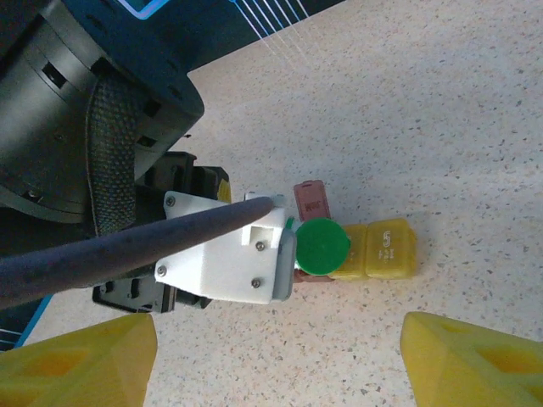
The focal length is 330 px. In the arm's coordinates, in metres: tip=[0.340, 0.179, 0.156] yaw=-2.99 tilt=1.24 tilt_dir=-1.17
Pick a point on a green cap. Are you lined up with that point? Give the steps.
Green cap: pixel (322, 246)
Spot straight below the gripper: (433, 404)
Gap right in the picture ≈ -0.032 m
Gap up in the picture ≈ 0.092 m
Picture right, in the arm's axes = (cos(yaw), sin(yaw)) = (cos(-2.99), sin(-2.99)) = (-0.989, -0.151)
Picture up, in the arm's axes = (-sin(yaw), cos(yaw)) = (0.151, -0.989)
Move = gap right × picture right + gap up × picture up = -0.032 × (-0.989, -0.151) + 0.092 × (0.151, -0.989) = (0.046, -0.086) m
Target = tip + move = (0.340, 0.179) + (0.046, -0.086) = (0.386, 0.093) m
Length of the move = √(0.046² + (-0.086)²) = 0.098 m
Lined up (within 0.02 m)? 0.098 ≥ 0.02, so no
